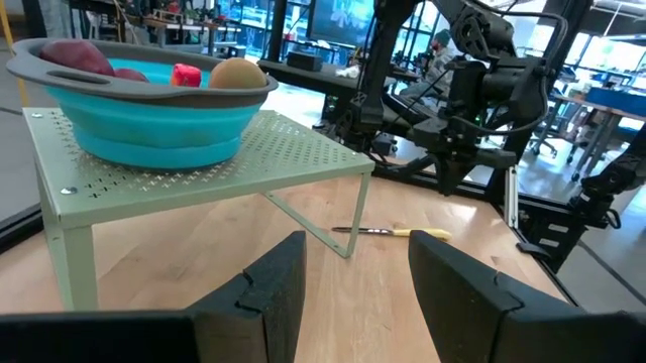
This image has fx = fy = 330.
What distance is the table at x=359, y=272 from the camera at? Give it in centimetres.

44.7

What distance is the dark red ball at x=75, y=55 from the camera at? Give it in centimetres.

24.7

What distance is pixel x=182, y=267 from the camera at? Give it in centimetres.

38.8

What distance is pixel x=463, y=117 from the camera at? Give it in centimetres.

47.7

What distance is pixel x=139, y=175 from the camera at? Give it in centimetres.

26.0

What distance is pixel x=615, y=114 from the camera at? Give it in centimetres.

358.6

